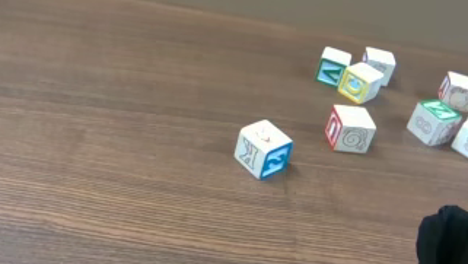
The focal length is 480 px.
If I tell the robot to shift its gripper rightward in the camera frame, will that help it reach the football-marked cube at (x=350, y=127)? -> yes
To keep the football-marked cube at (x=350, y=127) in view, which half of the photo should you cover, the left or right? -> left
